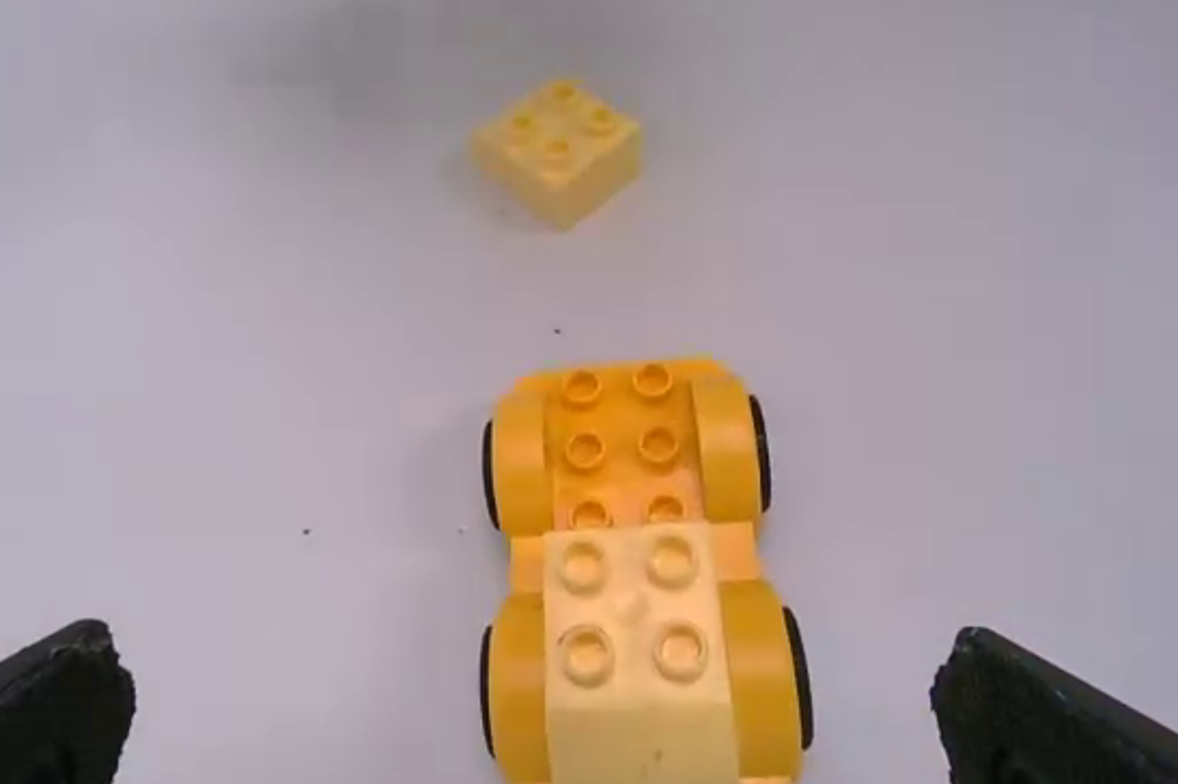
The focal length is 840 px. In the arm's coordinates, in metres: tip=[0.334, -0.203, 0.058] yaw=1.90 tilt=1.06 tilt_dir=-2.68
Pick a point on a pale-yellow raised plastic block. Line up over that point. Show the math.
Pale-yellow raised plastic block: at (642, 731)
Going straight down, the gripper lands at: (610, 758)
Error right in the image ≈ 0.006 m
Error up in the image ≈ 0.004 m
Image right, in the arm's axes = (cos(yaw), sin(yaw)) = (cos(1.90), sin(1.90)) = (-0.323, 0.946)
Image up, in the arm's axes = (-sin(yaw), cos(yaw)) = (-0.946, -0.323)
Move = error right × image right + error up × image up = 0.006 × (-0.323, 0.946) + 0.004 × (-0.946, -0.323) = (-0.006, 0.004) m
New position = tip + move = (0.334, -0.203) + (-0.006, 0.004) = (0.328, -0.199) m
Distance to move = √((-0.006)² + 0.004²) = 0.007 m
Lined up before the move (within 0.02 m)? 0.007 < 0.02, so yes
